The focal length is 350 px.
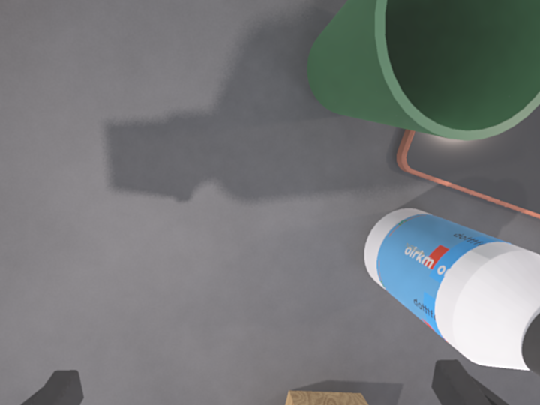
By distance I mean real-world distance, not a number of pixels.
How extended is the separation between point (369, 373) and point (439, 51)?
198 millimetres

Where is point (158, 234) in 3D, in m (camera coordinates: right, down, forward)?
(-0.059, 0.017, 0.187)

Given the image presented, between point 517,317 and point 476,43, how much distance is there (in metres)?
0.10

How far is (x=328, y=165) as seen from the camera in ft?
0.65

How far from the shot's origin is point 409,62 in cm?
17.6

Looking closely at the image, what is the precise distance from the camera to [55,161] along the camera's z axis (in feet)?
0.55

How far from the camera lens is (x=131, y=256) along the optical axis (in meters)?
0.19

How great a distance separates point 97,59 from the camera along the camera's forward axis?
6.45 inches

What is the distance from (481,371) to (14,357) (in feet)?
0.98

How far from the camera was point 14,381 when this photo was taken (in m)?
0.19

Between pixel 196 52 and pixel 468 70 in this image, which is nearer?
pixel 468 70

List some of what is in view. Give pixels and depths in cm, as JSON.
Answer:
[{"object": "cup", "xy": [432, 64], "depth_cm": 16.2}, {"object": "bottle", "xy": [461, 286], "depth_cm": 14.2}, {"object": "phone", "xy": [481, 163], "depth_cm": 21.1}]

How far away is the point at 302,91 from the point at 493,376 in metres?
0.25

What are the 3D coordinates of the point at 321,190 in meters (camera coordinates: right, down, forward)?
(0.029, -0.007, 0.201)

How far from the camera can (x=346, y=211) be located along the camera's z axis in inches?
8.17

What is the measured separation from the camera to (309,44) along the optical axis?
0.18 m

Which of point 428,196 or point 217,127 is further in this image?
point 428,196
